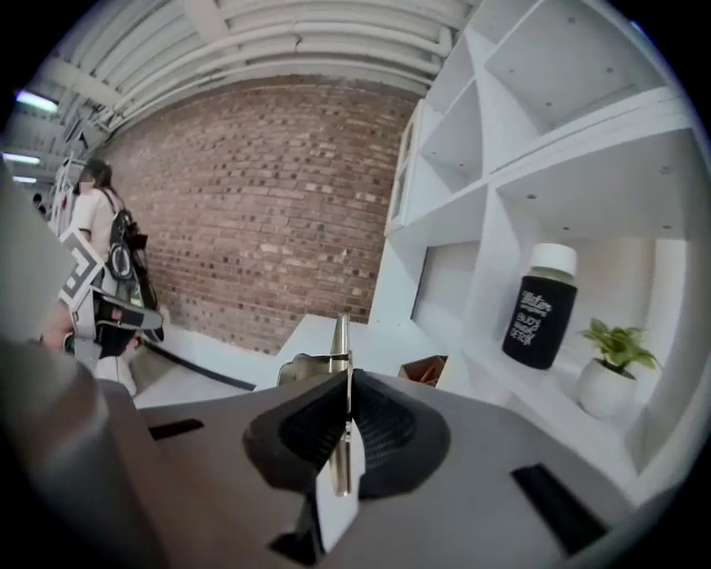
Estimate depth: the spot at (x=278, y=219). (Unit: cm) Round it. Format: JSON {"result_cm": 93}
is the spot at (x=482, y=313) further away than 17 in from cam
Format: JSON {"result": false}
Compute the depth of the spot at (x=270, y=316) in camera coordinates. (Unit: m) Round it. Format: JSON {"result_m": 1.02}
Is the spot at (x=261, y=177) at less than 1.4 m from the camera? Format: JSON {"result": true}
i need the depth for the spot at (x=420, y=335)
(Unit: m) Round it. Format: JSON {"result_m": 0.77}
